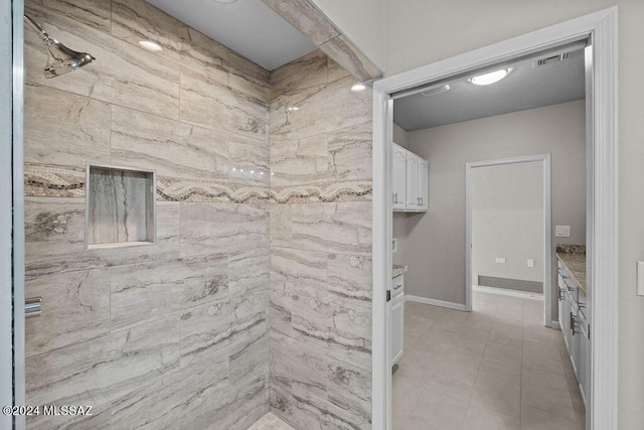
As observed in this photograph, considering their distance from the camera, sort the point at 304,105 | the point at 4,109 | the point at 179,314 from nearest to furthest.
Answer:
the point at 4,109
the point at 179,314
the point at 304,105

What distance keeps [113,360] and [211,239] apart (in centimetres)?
75

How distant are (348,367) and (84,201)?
64.4 inches

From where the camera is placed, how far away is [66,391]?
3.91ft

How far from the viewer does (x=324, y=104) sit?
5.90ft

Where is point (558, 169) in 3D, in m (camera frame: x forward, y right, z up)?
(3.38, 2.90, 0.55)

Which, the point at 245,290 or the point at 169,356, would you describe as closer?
the point at 169,356

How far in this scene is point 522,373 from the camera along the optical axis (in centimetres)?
246

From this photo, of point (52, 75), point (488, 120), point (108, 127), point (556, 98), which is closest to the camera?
point (52, 75)

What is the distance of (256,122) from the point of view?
200cm

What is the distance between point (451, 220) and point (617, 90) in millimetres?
3355

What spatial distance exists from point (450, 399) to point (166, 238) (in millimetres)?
2350

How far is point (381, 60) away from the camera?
57.4 inches

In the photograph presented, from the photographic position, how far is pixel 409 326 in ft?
11.4

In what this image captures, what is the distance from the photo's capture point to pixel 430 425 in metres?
1.91

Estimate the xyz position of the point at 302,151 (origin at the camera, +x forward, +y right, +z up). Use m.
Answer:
(1.91, -0.14, 0.44)

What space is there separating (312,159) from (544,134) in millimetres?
3316

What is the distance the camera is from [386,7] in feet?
4.81

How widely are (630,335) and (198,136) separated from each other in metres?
2.12

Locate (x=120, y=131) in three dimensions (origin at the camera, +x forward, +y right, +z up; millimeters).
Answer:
(1341, -980, 406)

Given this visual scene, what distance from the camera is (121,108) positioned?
4.42 ft

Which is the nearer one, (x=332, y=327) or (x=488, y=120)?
(x=332, y=327)

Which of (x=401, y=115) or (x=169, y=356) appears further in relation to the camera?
(x=401, y=115)
